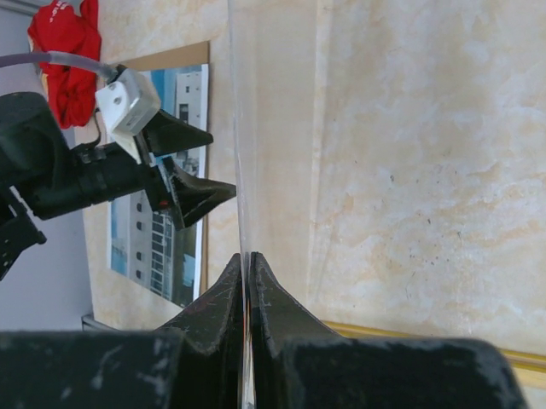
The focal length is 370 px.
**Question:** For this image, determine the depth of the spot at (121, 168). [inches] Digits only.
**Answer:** 14.1

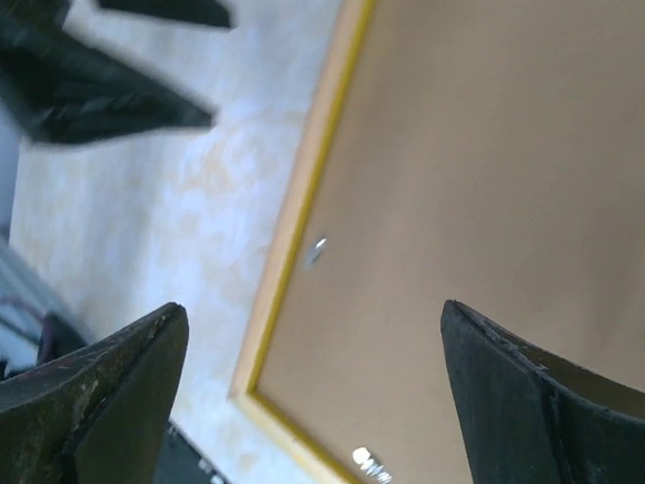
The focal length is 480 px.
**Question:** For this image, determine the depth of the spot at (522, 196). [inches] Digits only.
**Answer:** 8.7

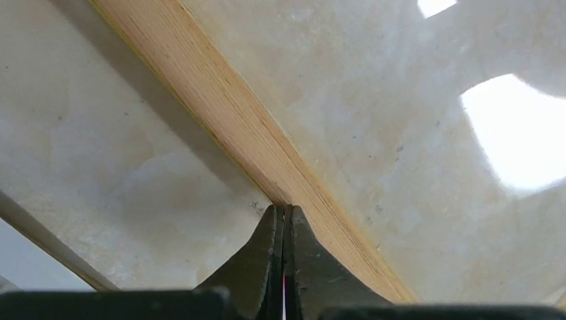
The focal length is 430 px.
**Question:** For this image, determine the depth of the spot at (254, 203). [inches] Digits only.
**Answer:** 6.6

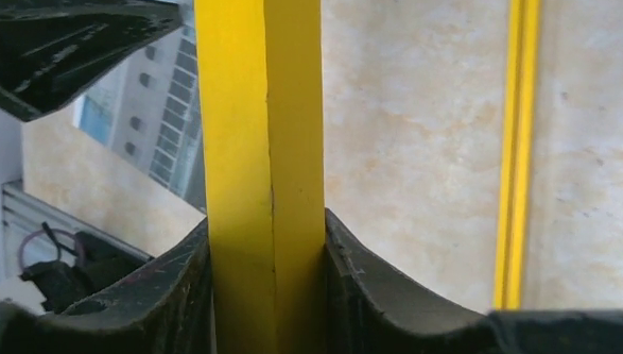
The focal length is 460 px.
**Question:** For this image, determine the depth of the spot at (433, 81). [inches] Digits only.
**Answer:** 15.7

